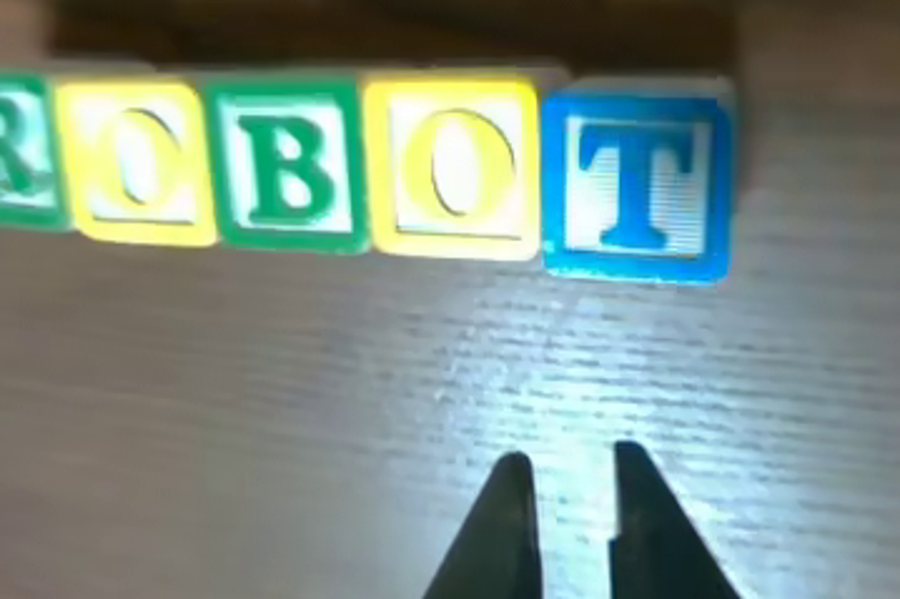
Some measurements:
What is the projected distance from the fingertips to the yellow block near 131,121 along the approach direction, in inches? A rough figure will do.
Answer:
3 in
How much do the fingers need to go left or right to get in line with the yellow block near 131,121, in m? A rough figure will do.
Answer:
0.08 m to the left
